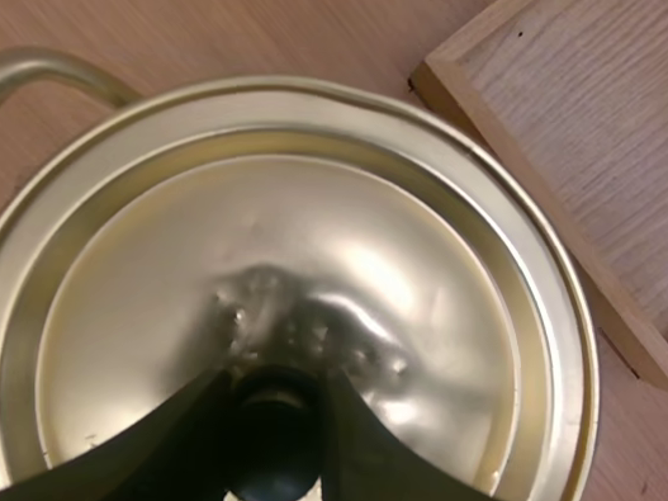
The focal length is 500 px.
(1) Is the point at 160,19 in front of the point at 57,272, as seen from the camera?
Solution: no
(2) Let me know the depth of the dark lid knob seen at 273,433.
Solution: roughly 11.1 centimetres
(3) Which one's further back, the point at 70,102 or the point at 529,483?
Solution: the point at 70,102
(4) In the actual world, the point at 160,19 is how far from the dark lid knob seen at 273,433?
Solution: roughly 16.6 centimetres
